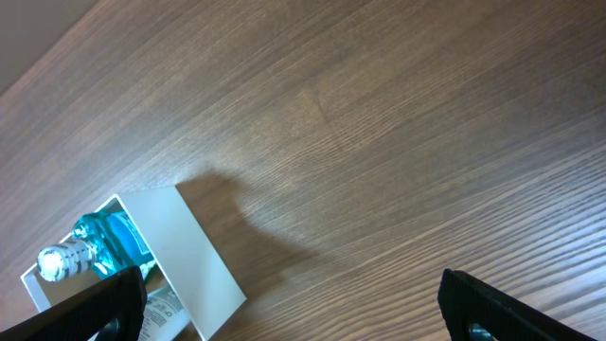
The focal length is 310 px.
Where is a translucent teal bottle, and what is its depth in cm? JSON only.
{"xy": [106, 246], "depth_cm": 30.4}
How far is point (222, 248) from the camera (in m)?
0.416
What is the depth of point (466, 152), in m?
0.336
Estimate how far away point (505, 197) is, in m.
0.328
